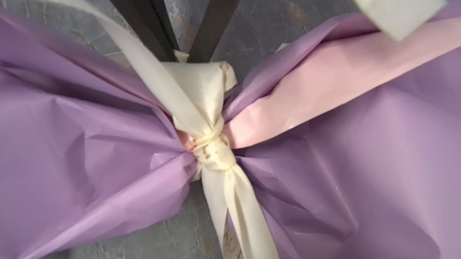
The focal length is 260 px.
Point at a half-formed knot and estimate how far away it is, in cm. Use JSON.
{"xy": [212, 150], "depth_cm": 10.7}
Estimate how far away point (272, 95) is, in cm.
12.3
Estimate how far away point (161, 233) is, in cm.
15.6
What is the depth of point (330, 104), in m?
0.112
